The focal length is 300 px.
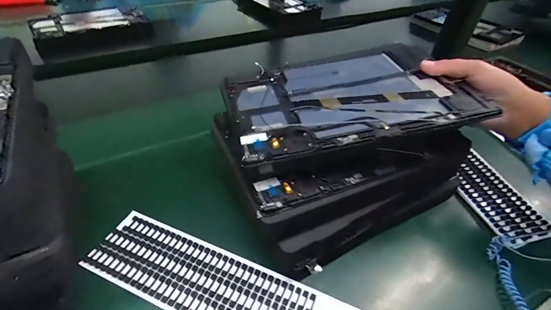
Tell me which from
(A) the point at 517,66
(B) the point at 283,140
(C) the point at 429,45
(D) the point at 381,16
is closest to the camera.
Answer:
(B) the point at 283,140

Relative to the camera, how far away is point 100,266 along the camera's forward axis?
0.29 m

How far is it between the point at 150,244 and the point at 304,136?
0.19m

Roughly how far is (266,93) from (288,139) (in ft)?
0.27

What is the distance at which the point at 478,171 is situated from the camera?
403 mm

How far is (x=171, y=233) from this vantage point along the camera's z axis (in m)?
0.32

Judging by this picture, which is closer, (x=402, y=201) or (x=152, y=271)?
(x=152, y=271)

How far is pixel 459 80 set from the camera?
1.032 ft

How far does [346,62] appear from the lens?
35.8 centimetres

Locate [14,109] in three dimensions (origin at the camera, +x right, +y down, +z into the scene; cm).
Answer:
(-16.4, -2.8, 19.1)

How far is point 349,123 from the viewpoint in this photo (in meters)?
0.28

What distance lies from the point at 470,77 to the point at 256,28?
99.6 cm

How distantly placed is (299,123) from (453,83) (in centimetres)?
17.4

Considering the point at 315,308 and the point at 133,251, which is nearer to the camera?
the point at 315,308

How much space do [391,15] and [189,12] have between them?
2.669 feet

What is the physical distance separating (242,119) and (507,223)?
12.46 inches

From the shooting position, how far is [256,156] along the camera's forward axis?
0.25 m

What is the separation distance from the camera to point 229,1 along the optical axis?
1.14 m

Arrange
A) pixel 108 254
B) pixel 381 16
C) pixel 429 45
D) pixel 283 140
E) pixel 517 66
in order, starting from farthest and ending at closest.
pixel 381 16 > pixel 429 45 > pixel 517 66 > pixel 108 254 > pixel 283 140

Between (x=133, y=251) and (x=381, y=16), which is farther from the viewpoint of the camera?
(x=381, y=16)

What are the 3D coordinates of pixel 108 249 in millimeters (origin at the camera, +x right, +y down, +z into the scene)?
(-166, 93, 301)

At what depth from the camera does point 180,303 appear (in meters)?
0.27

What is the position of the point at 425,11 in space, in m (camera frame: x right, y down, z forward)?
(0.464, -0.445, 0.939)
